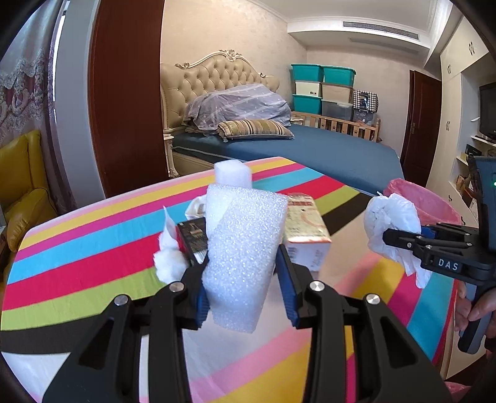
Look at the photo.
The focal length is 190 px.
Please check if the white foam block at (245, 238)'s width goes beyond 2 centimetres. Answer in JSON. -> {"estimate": true}
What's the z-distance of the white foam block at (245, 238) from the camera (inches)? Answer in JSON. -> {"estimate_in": 3.9}
